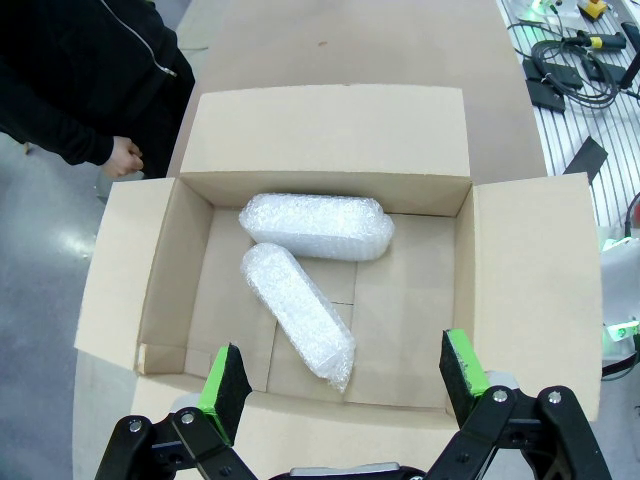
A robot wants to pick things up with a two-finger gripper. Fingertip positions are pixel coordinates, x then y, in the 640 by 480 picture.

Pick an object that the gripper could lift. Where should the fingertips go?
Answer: [[279, 333], [333, 292]]

